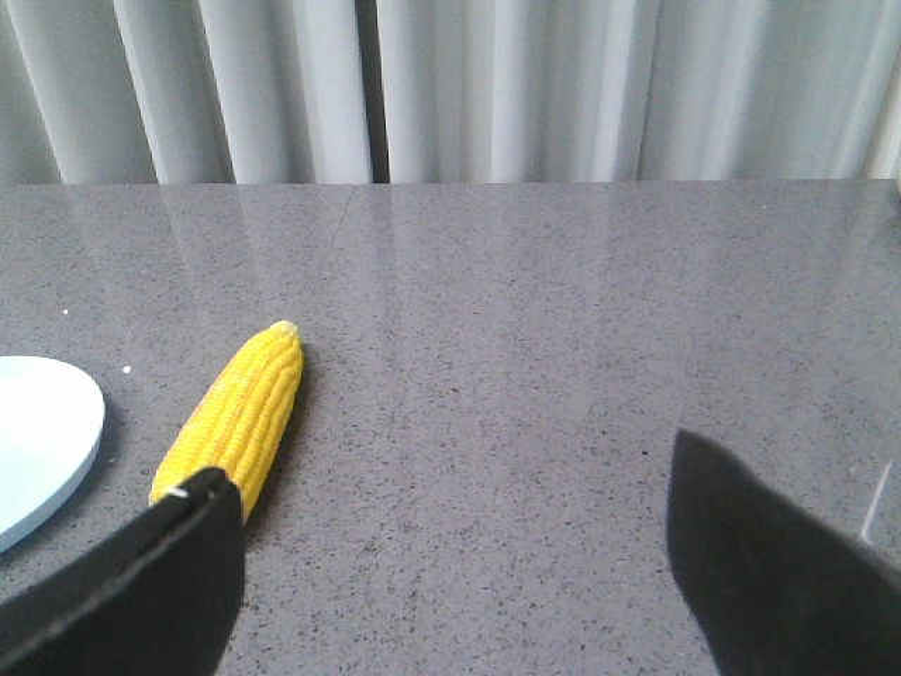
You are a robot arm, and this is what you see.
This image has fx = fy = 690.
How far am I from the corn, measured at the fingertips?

~27.5 cm.

